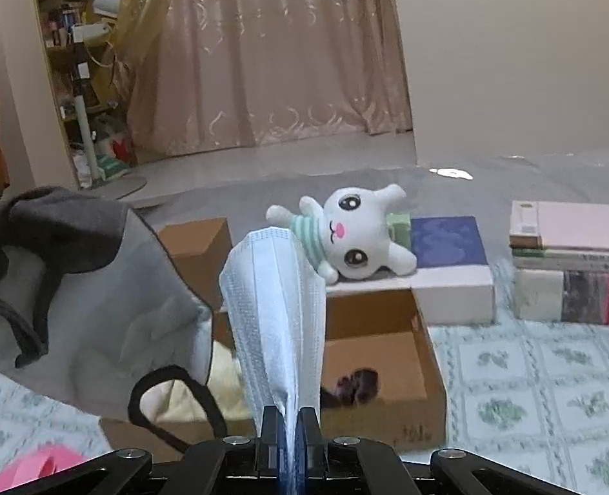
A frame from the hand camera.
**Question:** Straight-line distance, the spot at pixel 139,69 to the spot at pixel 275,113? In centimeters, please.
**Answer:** roughly 73 cm

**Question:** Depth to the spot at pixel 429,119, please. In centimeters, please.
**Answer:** Somewhere near 137 cm.

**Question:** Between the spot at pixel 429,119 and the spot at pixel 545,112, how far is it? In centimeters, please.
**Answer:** Best guess: 36 cm.

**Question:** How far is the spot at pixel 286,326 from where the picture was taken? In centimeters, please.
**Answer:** Approximately 16 cm.

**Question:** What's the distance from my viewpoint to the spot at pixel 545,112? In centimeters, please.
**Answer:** The spot at pixel 545,112 sits about 128 cm away.

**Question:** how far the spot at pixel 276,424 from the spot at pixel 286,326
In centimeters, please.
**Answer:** Just about 5 cm.

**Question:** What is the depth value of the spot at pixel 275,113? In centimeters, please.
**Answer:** Looks like 220 cm.

